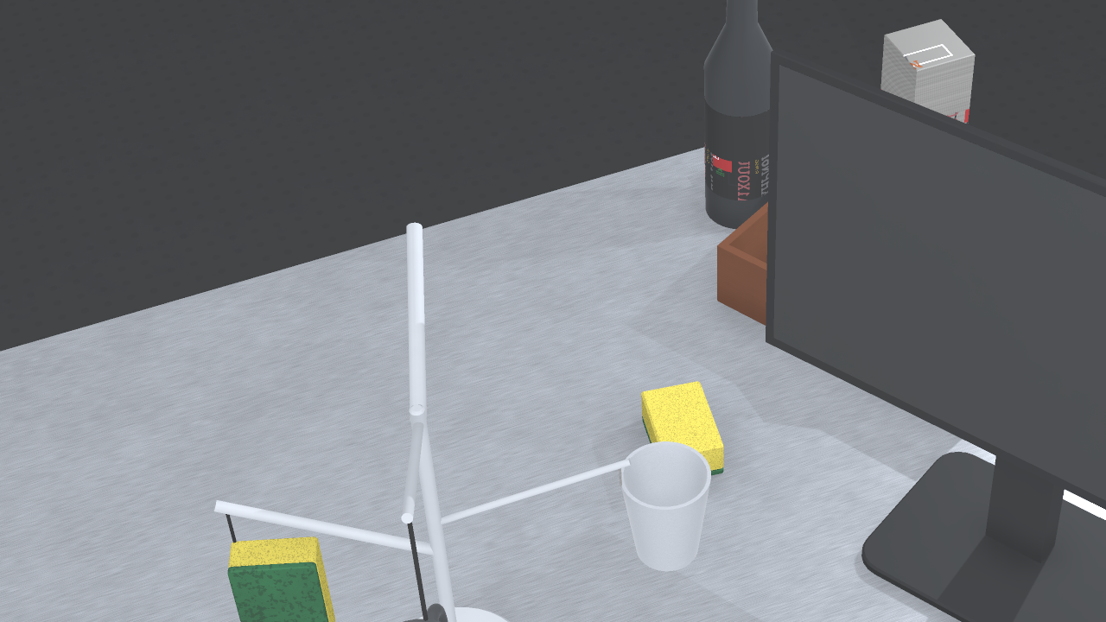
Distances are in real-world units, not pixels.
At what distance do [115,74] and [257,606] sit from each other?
7.785 ft

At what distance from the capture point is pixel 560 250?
2083 mm

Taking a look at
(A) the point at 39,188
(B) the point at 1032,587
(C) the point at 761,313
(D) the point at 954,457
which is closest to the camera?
(B) the point at 1032,587

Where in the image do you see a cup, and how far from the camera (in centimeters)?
(666,486), 158.6 centimeters

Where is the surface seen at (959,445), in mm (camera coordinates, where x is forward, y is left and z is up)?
(1845, -381, -126)

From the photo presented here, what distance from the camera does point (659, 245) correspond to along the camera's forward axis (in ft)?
6.82

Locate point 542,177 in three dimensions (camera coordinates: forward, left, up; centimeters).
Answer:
(344.9, 1.9, 23.4)

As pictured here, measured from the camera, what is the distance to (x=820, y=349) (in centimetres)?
173.8

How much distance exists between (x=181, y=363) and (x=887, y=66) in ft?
2.58

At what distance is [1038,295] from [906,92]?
53.0 cm

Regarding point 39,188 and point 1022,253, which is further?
point 39,188

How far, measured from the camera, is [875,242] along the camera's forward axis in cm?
161.1

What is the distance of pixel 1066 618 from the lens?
1678 millimetres

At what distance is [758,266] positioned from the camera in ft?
6.34

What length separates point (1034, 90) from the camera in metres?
3.55

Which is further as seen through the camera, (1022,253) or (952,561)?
(952,561)

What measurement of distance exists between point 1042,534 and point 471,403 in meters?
0.56

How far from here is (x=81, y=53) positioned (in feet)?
12.51
